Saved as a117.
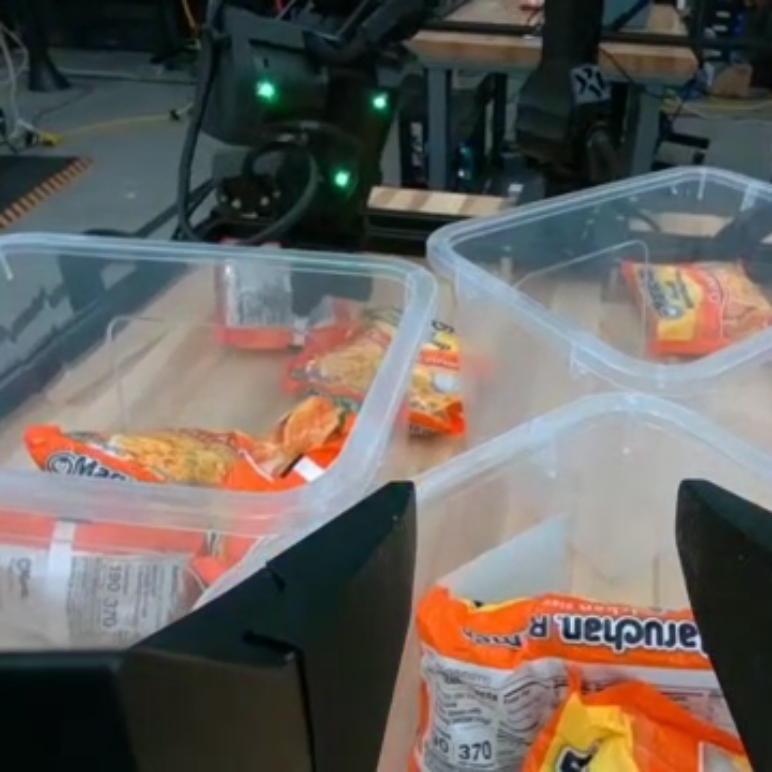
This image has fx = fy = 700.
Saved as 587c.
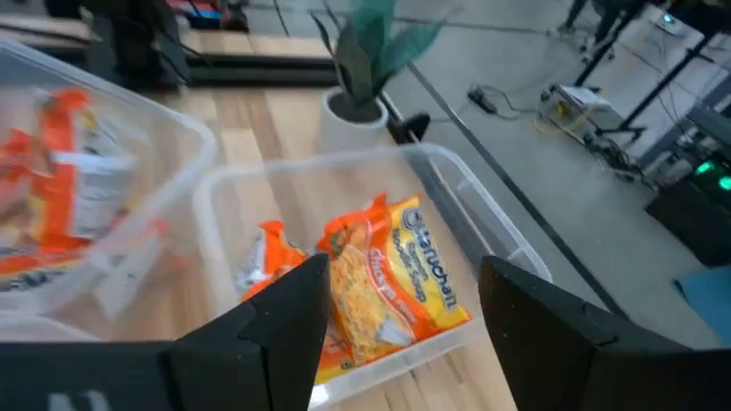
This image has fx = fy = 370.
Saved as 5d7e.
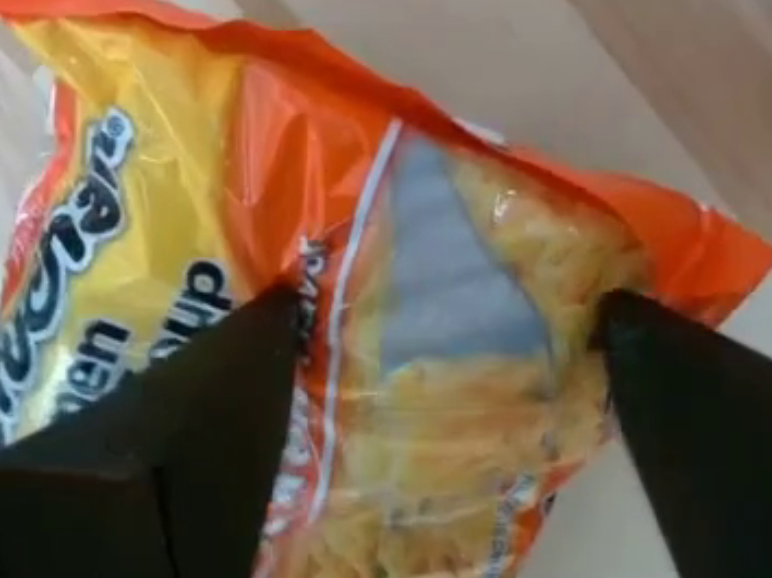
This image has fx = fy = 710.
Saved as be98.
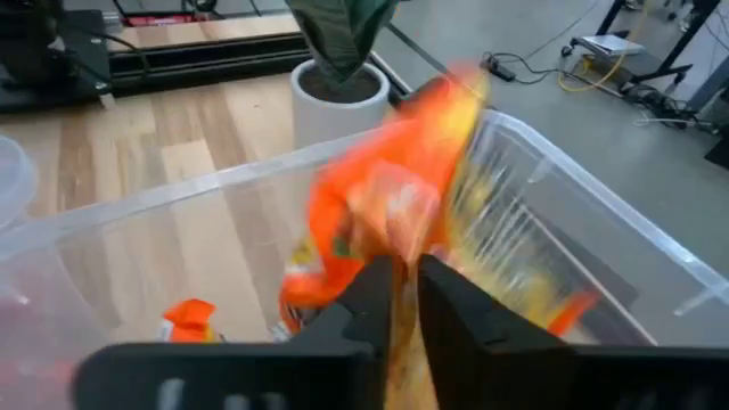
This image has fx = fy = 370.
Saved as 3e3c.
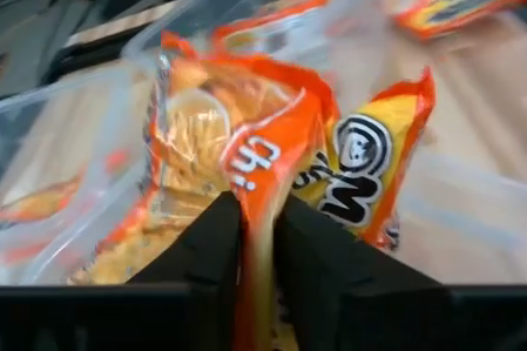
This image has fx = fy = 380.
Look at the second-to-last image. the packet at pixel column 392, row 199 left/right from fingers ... Left by 0.3 centimetres
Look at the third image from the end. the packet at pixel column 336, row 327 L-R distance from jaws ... Left by 1.7 centimetres
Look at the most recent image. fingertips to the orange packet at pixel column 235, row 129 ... 2.4 centimetres
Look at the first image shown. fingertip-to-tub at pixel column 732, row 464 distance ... 17.0 centimetres
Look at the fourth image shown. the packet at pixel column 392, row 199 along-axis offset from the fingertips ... 1.0 centimetres
